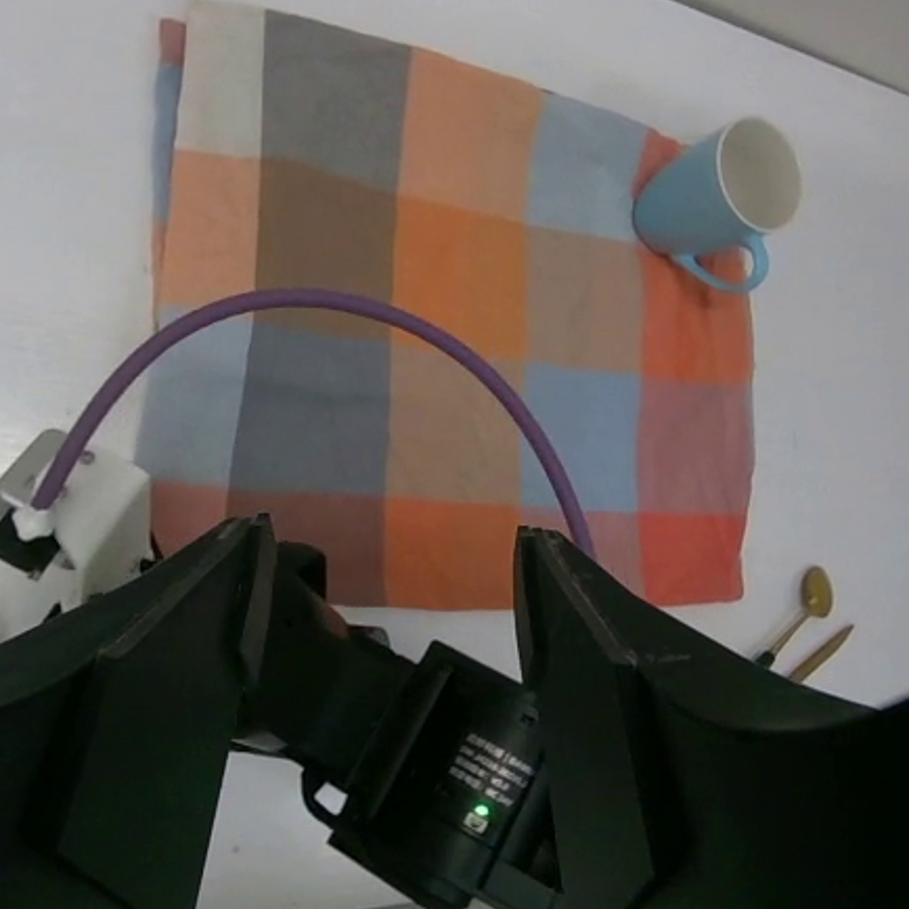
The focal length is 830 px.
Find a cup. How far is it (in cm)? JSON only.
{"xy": [729, 191], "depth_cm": 60.4}
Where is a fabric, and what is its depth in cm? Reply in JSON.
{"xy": [340, 160], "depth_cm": 53.2}
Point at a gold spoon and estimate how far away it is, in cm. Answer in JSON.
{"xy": [813, 589], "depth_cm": 69.5}
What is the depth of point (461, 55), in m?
0.585
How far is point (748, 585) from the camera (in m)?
0.669
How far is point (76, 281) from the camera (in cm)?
47.1
